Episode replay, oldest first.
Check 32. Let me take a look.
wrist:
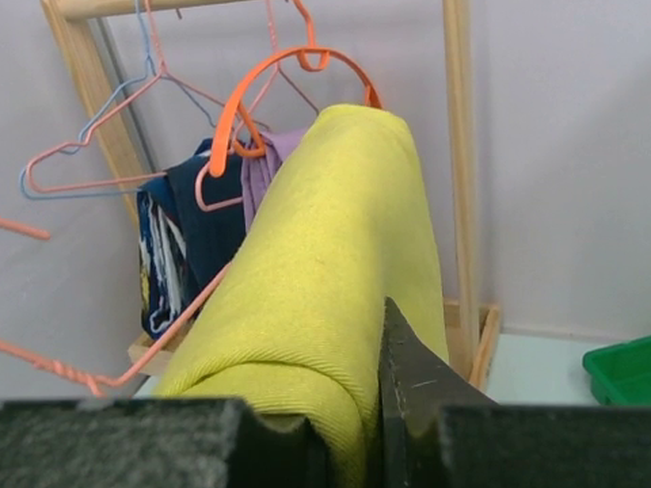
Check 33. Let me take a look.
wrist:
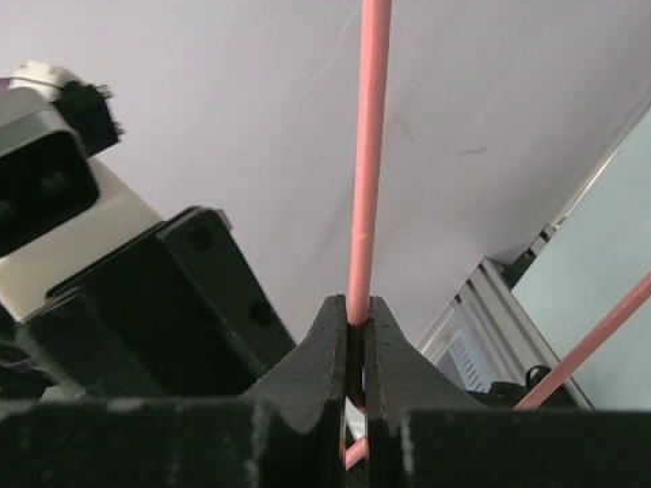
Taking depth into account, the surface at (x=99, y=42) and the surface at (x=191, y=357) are 477 millimeters apart.
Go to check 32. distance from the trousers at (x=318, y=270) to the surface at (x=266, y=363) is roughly 25 millimeters
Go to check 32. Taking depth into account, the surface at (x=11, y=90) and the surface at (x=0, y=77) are 20 millimeters apart.
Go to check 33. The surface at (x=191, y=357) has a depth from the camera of 176 millimeters.
